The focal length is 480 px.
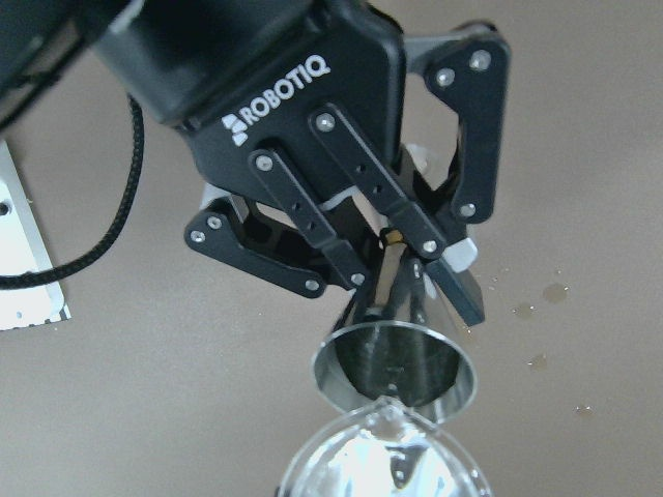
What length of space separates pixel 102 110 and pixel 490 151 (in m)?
0.320

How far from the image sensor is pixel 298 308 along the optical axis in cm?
36.3

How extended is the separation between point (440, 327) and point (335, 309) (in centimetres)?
22.3

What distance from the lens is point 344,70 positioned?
0.142 meters

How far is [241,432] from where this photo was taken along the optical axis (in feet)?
1.327

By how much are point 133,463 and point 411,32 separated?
0.436 m

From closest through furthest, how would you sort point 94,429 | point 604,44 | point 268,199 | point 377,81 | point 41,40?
1. point 41,40
2. point 377,81
3. point 268,199
4. point 604,44
5. point 94,429

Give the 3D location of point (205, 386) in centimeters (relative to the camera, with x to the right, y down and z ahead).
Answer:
(-10.7, 11.8, 40.3)

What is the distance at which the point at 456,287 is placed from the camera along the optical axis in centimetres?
18.0

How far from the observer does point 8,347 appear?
0.451 metres

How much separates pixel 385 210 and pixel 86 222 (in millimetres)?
318

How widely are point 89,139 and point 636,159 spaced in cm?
38.2

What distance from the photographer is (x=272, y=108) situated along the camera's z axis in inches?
5.98

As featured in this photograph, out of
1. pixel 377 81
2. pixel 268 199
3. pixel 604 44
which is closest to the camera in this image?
pixel 377 81

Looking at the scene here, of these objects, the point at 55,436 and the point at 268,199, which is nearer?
the point at 268,199

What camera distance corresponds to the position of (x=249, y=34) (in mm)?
126

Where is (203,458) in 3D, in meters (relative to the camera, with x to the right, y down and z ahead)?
(-0.114, 0.187, 0.422)

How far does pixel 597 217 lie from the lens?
0.295m

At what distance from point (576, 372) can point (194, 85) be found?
305 millimetres

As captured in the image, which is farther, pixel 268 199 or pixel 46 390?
pixel 46 390

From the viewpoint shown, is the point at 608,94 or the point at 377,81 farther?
the point at 608,94

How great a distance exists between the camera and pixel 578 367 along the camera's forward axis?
0.321 m

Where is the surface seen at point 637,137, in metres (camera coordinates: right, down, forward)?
(0.178, -0.064, 0.279)
